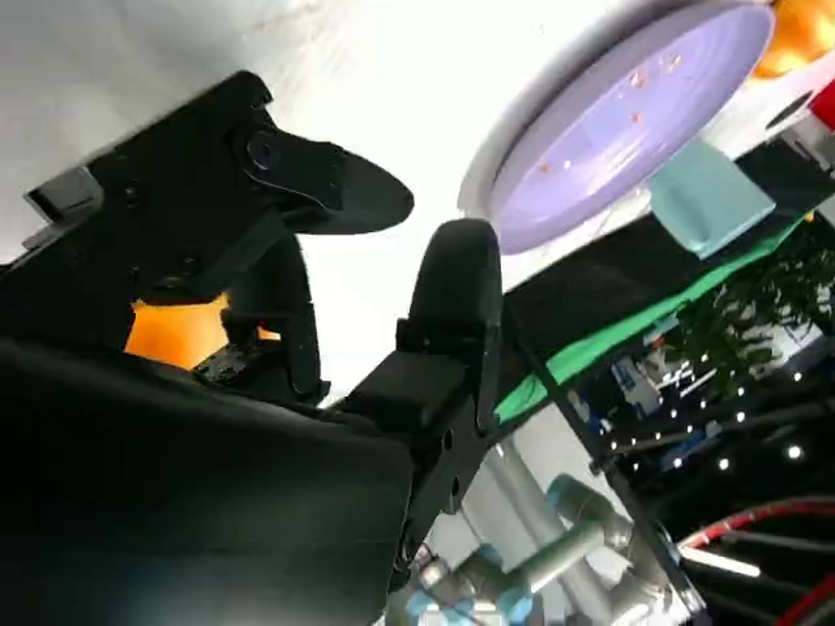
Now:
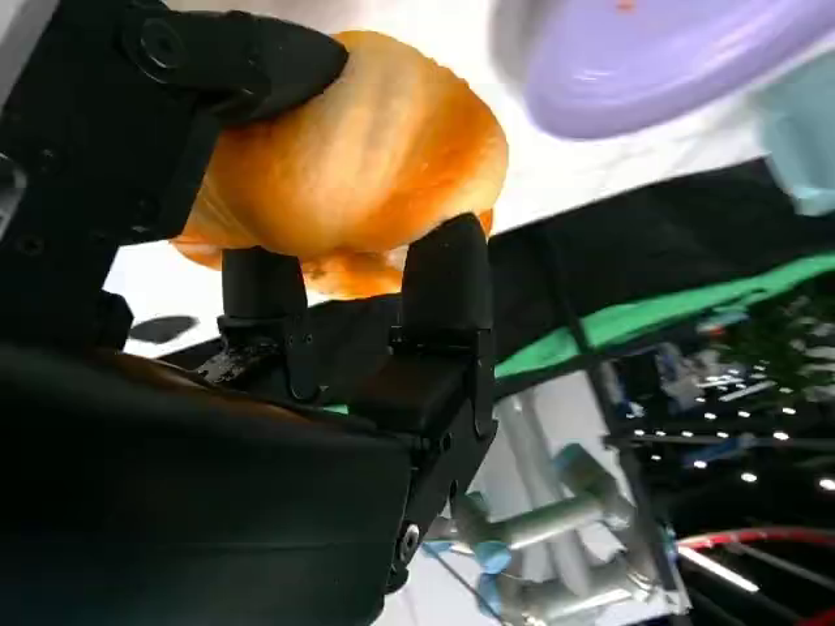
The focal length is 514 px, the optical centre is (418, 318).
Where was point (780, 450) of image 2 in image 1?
[744, 431]
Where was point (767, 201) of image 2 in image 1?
hidden
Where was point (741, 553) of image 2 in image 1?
[737, 540]
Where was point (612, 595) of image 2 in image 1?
[632, 613]
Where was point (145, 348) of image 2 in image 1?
hidden
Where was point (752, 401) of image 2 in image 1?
[705, 391]
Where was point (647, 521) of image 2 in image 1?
[645, 531]
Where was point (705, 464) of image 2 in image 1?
[681, 462]
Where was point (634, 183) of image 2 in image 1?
[566, 251]
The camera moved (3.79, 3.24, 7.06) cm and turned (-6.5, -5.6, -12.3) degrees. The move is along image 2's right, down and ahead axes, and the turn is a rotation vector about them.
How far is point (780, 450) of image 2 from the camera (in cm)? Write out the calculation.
In image 1: (744, 431)
Lens distortion: small
Corrected for the turn = (744, 431) rotated by (6.5, 5.6, 12.3) degrees = (781, 451)
Parallax in x = 781 - 780 = 1 px, too small to triangulate
Depth by eye ≈ 442.3 cm
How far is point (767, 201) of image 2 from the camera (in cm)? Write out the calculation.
In image 1: hidden, so can't triangulate
Depth by eye ≈ 81.8 cm
